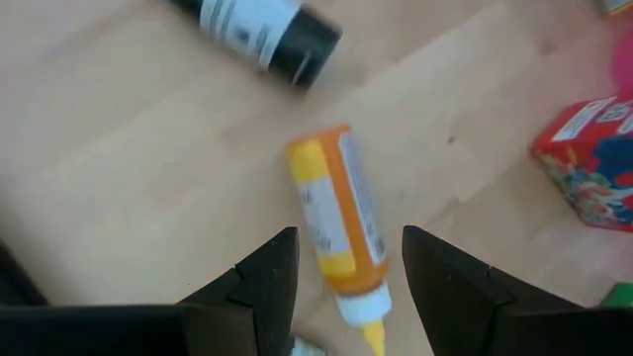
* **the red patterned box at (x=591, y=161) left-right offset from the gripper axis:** Right: 13.1 cm.
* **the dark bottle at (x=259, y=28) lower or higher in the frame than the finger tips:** Higher.
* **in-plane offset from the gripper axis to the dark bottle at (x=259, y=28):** Left: 3.5 cm, up: 7.0 cm.
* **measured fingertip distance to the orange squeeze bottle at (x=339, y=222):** 3.1 cm.
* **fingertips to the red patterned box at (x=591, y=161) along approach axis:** 6.2 cm.
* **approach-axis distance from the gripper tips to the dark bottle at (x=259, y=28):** 5.2 cm.
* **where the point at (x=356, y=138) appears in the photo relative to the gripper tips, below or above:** Above.
